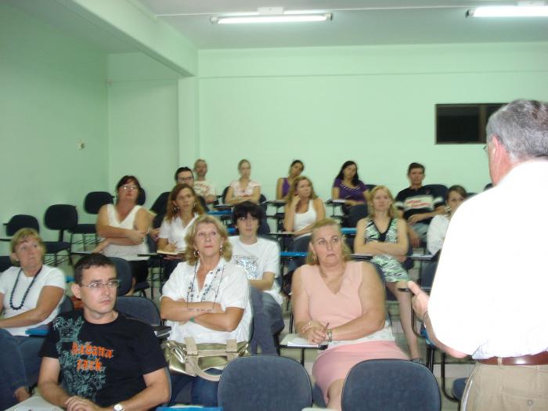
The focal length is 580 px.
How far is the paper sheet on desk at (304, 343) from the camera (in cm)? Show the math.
Opposite edges: (281, 341), (327, 344)
True span ≈ 22.2 cm
Span in the image = √((327 − 281)² + (344 − 341)²) = 46 px
Depth = focal length × true span ÷ span in the image = 580 × 22.2 ÷ 46 = 279.9 cm
